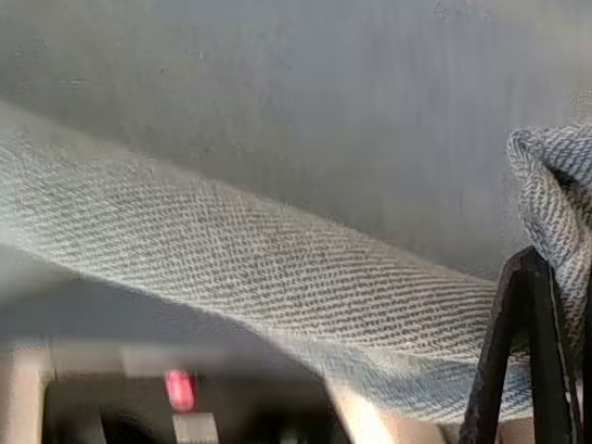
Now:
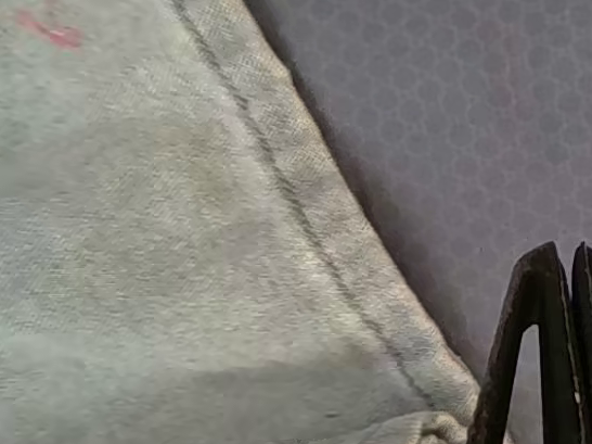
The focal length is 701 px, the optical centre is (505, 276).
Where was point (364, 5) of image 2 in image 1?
out of view
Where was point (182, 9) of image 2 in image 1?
out of view
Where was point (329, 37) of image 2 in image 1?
out of view
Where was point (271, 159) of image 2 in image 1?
out of view
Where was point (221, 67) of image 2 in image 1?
out of view
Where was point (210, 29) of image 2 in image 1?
out of view
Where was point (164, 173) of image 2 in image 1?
out of view
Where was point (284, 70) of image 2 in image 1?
out of view
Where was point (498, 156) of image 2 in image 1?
out of view
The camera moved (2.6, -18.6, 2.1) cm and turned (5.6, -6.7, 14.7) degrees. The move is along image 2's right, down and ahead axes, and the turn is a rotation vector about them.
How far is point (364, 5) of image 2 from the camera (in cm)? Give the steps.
Match in image 1: out of view, so can't triangulate
Estimated depth ≈ 18.2 cm
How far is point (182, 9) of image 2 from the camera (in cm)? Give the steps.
Match in image 1: out of view, so can't triangulate
Estimated depth ≈ 17.9 cm
